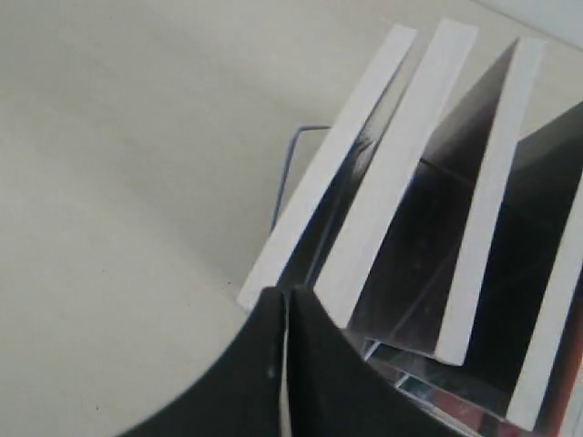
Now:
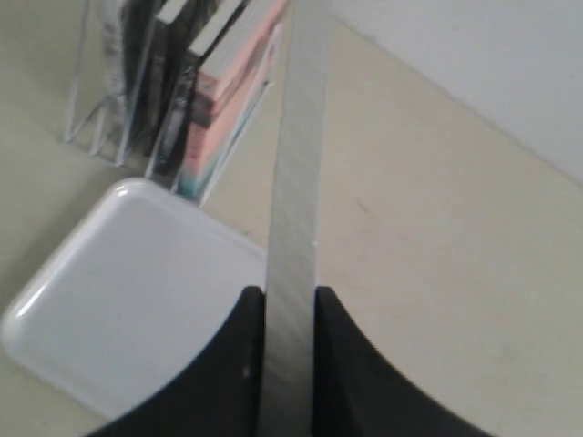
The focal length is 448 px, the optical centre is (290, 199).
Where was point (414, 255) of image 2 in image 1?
out of view
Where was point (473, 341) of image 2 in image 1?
out of view
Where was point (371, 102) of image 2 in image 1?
out of view
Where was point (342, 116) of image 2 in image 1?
out of view
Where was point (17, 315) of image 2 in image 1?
out of view
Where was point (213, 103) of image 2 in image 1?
out of view
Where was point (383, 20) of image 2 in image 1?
out of view
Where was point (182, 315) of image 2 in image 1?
out of view
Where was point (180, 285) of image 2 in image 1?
out of view
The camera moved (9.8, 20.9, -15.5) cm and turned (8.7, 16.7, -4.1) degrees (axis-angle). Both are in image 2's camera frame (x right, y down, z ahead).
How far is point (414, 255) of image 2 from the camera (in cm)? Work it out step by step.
Same point in image 1: out of view, so can't triangulate
Estimated depth ≈ 54.4 cm
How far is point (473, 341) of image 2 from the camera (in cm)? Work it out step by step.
Same point in image 1: out of view, so can't triangulate
Estimated depth ≈ 52.1 cm
